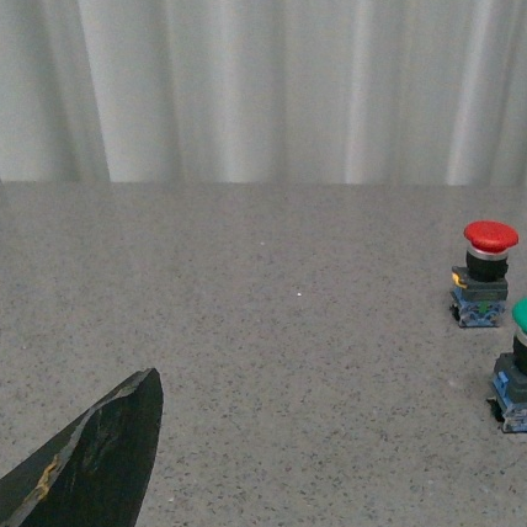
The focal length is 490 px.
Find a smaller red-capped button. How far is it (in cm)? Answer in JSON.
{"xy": [493, 238], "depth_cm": 34.4}
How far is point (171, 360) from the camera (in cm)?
34.1
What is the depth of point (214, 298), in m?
0.409
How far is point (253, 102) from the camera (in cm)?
61.9
